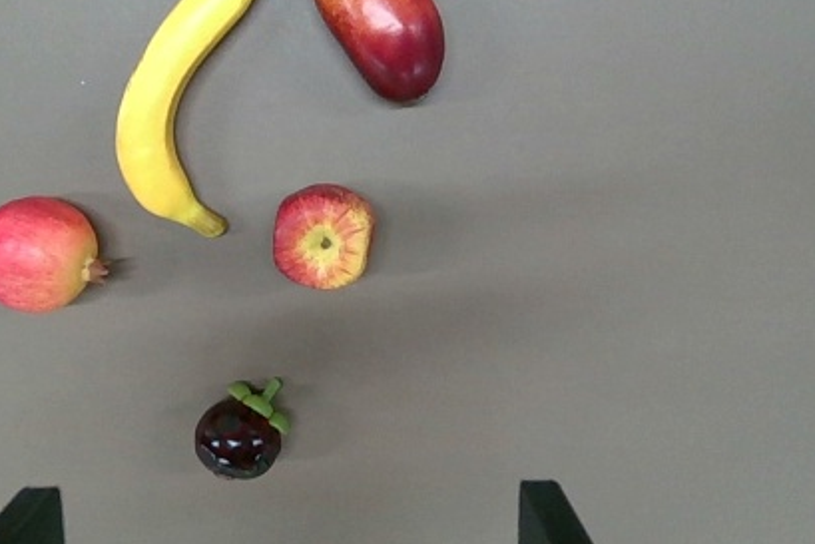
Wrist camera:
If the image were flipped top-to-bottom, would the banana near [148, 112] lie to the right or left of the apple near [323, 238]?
left
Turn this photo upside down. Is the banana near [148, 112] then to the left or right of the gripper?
right
